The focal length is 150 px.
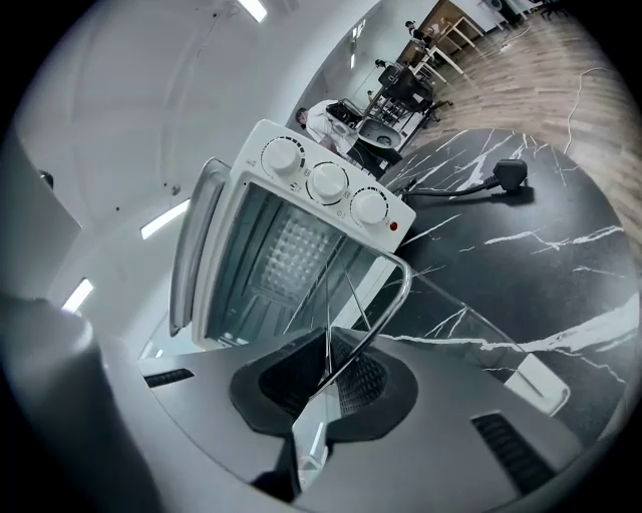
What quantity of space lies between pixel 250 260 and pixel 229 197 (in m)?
0.248

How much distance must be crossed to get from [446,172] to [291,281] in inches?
18.47

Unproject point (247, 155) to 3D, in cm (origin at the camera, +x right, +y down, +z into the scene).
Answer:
(-9.6, -11.9, 14.8)

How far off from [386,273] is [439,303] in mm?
75

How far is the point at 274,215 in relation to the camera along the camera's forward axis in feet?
1.212

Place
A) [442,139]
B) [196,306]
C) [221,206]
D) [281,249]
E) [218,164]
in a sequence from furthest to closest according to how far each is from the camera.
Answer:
[281,249], [442,139], [196,306], [221,206], [218,164]

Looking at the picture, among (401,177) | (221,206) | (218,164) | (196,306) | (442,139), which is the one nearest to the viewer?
(218,164)

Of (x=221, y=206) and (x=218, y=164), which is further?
(x=221, y=206)

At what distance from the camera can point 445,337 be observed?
0.109m

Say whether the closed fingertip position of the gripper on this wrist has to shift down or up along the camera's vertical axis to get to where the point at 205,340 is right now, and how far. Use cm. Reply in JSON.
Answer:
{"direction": "down", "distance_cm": 11.6}

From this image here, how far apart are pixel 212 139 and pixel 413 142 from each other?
3.722 meters

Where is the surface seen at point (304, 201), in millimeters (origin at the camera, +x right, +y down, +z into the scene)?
(-28, -65, 175)

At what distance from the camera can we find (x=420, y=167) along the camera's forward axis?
275mm

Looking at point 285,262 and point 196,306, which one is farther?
point 285,262

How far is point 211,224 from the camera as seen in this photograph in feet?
0.548

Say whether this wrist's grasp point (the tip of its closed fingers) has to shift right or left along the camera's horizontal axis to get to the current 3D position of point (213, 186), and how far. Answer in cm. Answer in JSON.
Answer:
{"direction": "left", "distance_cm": 13.1}

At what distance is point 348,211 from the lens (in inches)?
7.21

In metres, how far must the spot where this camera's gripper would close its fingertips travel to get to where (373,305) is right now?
0.141

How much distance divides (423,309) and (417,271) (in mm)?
54

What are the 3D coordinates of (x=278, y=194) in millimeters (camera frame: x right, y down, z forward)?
(-61, -75, 175)

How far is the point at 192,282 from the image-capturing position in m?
0.181

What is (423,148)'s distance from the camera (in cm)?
28.9

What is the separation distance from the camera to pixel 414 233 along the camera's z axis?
0.218 metres

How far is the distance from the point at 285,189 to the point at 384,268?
163 mm

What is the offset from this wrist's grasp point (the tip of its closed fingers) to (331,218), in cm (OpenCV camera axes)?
(1.1, -9.9, 8.0)

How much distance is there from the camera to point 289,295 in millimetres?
481

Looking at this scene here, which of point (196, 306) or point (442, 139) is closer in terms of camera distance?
point (196, 306)
